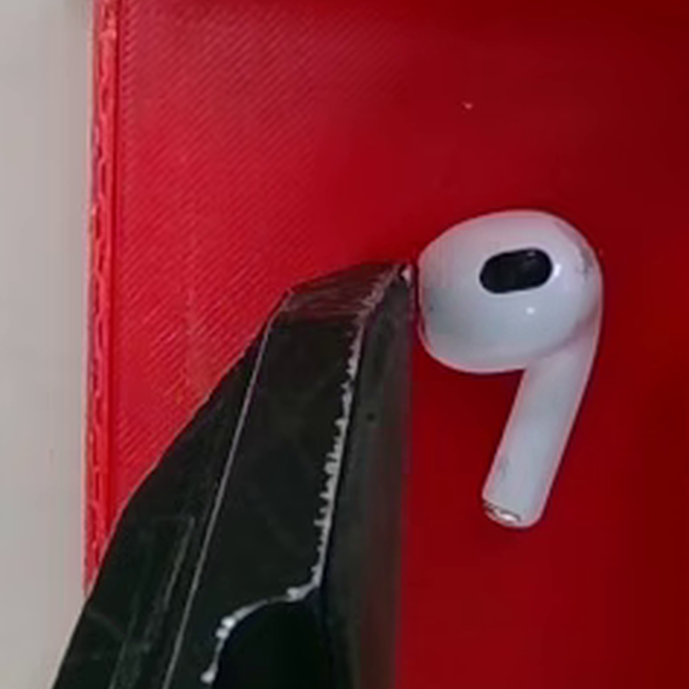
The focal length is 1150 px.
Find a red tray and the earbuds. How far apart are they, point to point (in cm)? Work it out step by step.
Red tray: pixel (271, 39), depth: about 11.0 cm
Earbuds: pixel (518, 303), depth: about 10.4 cm
Difference across the image: about 3.4 cm
Depth difference = 11.0 - 10.4 = 0.6 cm
Distance = sqrt(difference across the image^2 + depth difference^2) = sqrt(3.4^2 + 0.6^2) = 3.5 cm
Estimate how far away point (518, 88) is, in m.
0.11
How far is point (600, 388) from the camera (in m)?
0.11
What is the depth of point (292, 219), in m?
0.11
